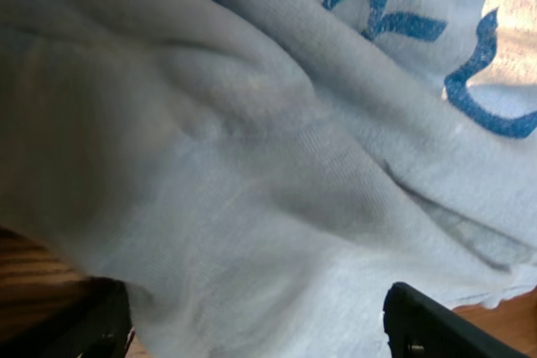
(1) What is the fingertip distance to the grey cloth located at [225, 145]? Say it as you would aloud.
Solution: Four centimetres.
